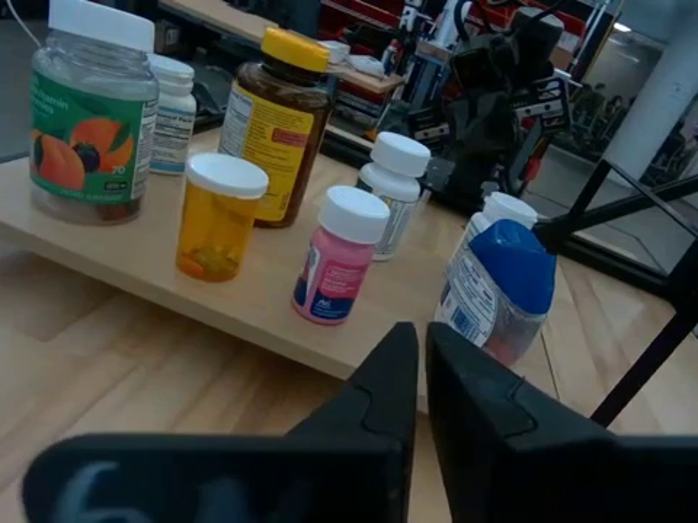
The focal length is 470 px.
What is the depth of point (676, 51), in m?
4.243
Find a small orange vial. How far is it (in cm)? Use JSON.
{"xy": [226, 182], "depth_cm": 25.5}
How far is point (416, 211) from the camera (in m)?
0.649
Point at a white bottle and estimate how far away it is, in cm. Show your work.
Position in the image: (173, 73)
Endpoints: (173, 60), (173, 175)
Apparent span = 175 - 60 = 115 px
Physical span ≈ 8.7 cm
Depth = focal length · physical span / apparent span = 470 · 8.7 / 115 = 35.6 cm
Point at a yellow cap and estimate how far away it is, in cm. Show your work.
Position in the image: (287, 45)
Endpoints: (264, 39), (327, 60)
Apparent span = √((327 - 264)² + (60 - 39)²) = 66 px
Physical span ≈ 4.4 cm
Depth = focal length · physical span / apparent span = 470 · 4.4 / 66 = 31.3 cm
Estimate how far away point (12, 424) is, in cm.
21.6
